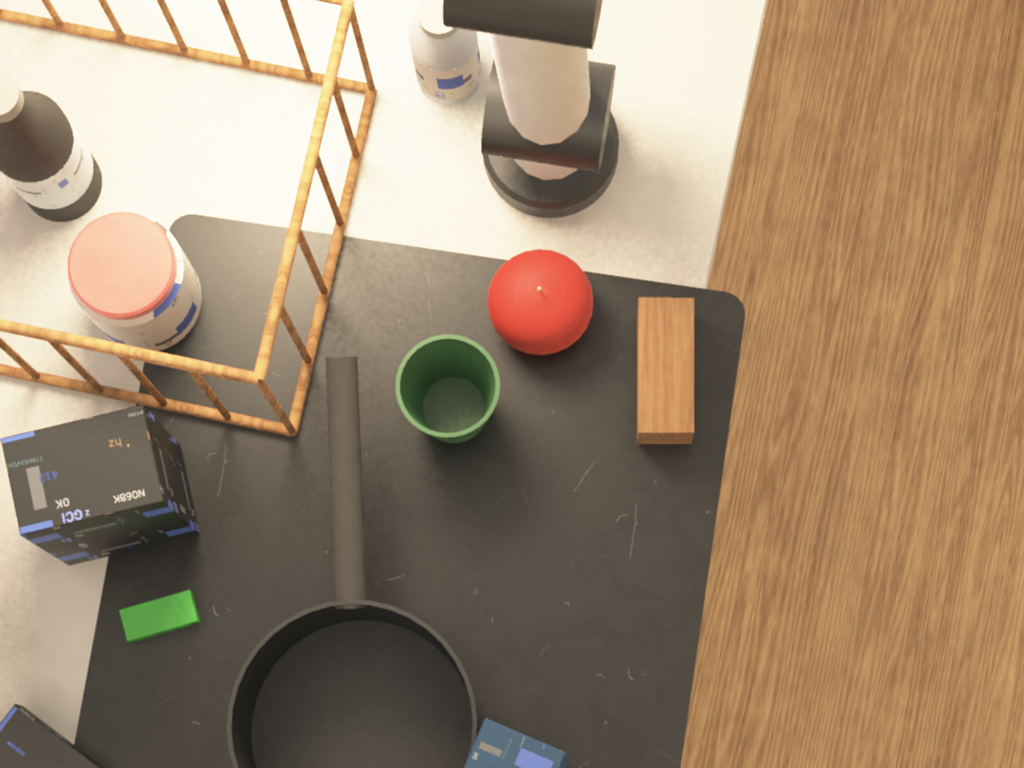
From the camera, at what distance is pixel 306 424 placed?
1964 mm

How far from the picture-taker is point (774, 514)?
2607 millimetres

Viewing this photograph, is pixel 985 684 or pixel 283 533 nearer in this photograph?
pixel 283 533

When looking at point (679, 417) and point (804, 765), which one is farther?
point (804, 765)

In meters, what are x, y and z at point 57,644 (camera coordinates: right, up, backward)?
(-0.327, -0.187, -1.940)

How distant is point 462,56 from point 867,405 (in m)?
0.851

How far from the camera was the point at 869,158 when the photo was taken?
2.669 m

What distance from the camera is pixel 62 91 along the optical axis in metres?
2.015

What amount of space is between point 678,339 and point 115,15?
494 mm

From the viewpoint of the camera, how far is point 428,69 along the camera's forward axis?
1924 mm

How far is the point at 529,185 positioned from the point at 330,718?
409 millimetres

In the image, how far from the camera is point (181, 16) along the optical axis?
6.639ft

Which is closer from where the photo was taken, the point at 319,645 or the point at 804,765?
the point at 319,645

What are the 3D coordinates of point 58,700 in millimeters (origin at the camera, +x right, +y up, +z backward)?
(-325, -227, -1933)

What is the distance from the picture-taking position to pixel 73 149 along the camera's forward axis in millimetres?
1889

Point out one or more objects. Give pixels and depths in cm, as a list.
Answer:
- jar (134,281): 186.4 cm
- bottle (443,56): 189.8 cm

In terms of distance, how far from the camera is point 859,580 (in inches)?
102.10

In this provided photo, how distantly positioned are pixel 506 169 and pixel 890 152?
2.650ft
